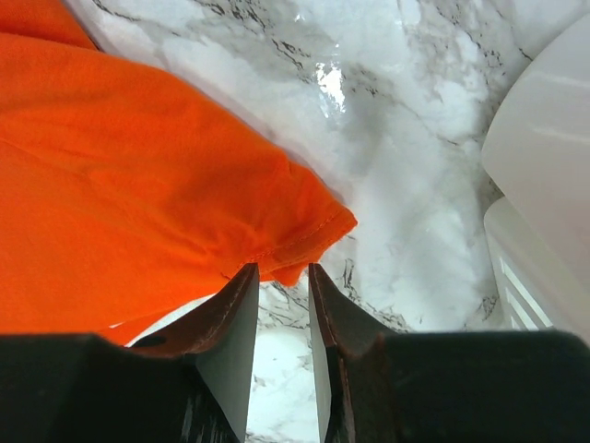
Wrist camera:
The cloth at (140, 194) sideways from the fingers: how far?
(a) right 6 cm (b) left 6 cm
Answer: b
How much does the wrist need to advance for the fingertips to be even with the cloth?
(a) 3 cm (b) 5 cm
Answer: a
